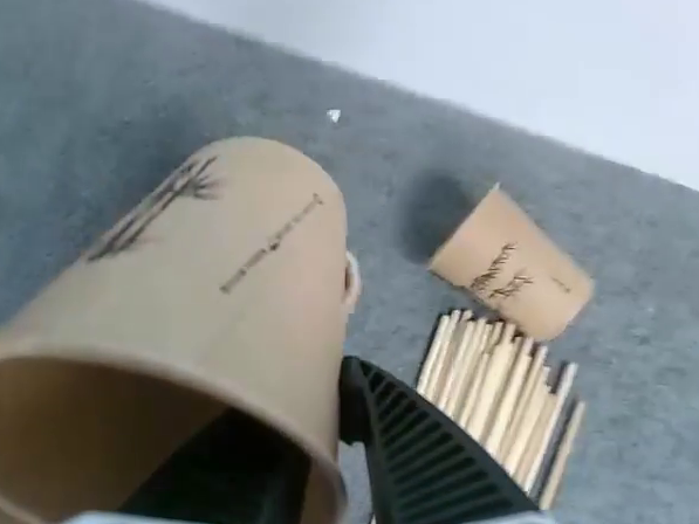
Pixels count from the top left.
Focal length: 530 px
i need the depth for the surface at x=530, y=75
Report lengths in cm. Answer in JSON. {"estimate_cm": 37.5}
Tell me if the surface at x=357, y=91 is beyond 30 cm from the camera. Answer in JSON. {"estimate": true}
Is the surface at x=371, y=96 less than 20 cm out from the lens? Answer in JSON. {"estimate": false}
Can you tell how far the surface at x=498, y=21 is from the camera? Report lengths in cm. Answer in JSON. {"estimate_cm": 34.9}
In this image, is the surface at x=642, y=300 over 50 cm away from the camera? Answer in JSON. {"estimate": false}
The surface at x=412, y=328 — depth? Report lengths in cm. Answer in JSON. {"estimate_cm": 35.2}
Is the surface at x=586, y=386 in excess of 16 cm from the lens? Answer in JSON. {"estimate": true}
Length of the straight line joining the surface at x=357, y=91 and the surface at x=530, y=75? Report lengths in cm. Answer in JSON. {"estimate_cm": 13.3}
